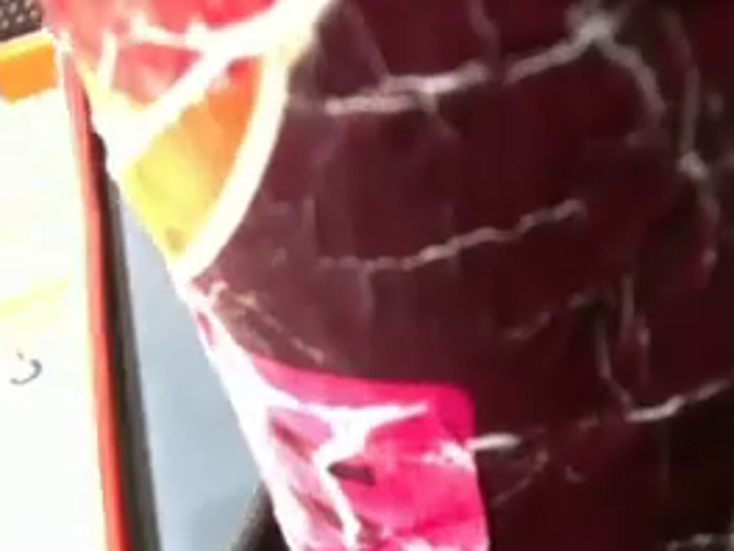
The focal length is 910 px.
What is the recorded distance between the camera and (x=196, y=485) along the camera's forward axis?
0.227 meters

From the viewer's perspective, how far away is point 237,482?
225 mm

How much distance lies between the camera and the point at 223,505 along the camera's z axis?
22.1cm

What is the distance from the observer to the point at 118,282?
11.25 inches

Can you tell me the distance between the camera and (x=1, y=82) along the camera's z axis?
2.412ft
